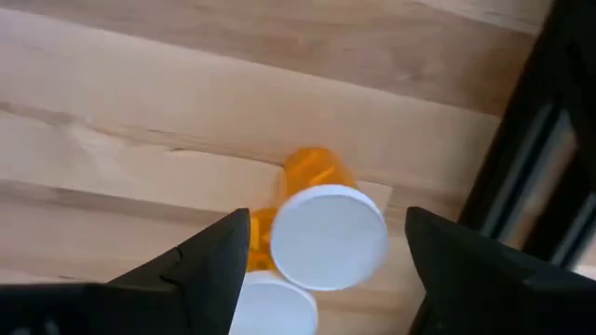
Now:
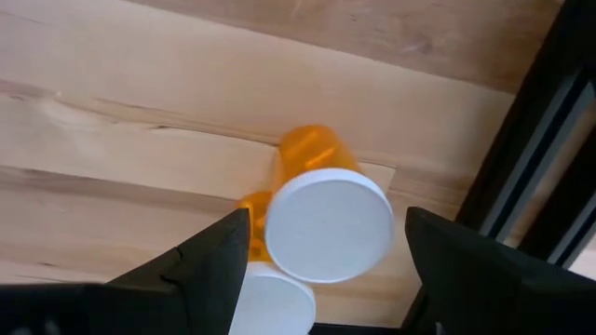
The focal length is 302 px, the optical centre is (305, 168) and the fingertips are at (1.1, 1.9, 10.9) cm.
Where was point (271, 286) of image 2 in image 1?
[274, 292]
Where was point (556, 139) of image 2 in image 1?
[540, 158]
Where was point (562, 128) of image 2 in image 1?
[544, 148]
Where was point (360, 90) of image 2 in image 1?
[358, 115]
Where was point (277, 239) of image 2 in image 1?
[281, 249]
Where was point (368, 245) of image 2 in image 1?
[364, 251]
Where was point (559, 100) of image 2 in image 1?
[539, 123]
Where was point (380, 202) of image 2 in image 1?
[375, 216]
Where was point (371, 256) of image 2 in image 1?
[366, 264]
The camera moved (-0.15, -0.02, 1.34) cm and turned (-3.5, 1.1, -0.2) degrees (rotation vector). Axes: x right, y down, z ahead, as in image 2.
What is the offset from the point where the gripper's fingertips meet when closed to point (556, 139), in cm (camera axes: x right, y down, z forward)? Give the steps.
Same point in image 1: (540, 158)
Lens distortion: small
With the camera's turn undone = (540, 158) rotated by (3.5, -1.1, 0.2) degrees = (532, 141)
Parallax in x = 532 − 556 = -24 px
Pixels from centre = 532 − 305 = 227 px
Depth = (focal length × move right − pixels from centre × move ahead) / parallax = (302 × (-0.15) − 227 × 1.34) / (-24) = (-45.3 − 304.18) / (-24) = -349.48 / (-24) = 14.6 cm
Right of the camera = (x − centre x) × depth / focal length = (556 − 305) × 14.6 / 302 = 12.1 cm
Down from the camera = (y − centre y) × depth / focal length = (139 − 168) × 14.6 / 302 = -1.4 cm
From the fingertips = (right, down, depth) − fingertips = (12.1, -1.4, 14.6) − (1.1, 1.9, 10.9) = (11.0, -3.3, 3.7) cm
Between the fingers? no
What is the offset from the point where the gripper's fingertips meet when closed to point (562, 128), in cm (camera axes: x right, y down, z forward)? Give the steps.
Same point in image 1: (544, 148)
Lens distortion: small
With the camera's turn undone = (544, 148) rotated by (3.5, -1.1, 0.2) degrees = (536, 131)
Parallax in x = 536 − 562 = -26 px
Pixels from centre = 536 − 305 = 231 px
Depth = (focal length × move right − pixels from centre × move ahead) / parallax = (302 × (-0.15) − 231 × 1.34) / (-26) = (-45.3 − 309.54) / (-26) = -354.84 / (-26) = 13.6 cm
Right of the camera = (x − centre x) × depth / focal length = (562 − 305) × 13.6 / 302 = 11.6 cm
Down from the camera = (y − centre y) × depth / focal length = (128 − 168) × 13.6 / 302 = -1.8 cm
From the fingertips = (right, down, depth) − fingertips = (11.6, -1.8, 13.6) − (1.1, 1.9, 10.9) = (10.5, -3.7, 2.7) cm
Between the fingers? no
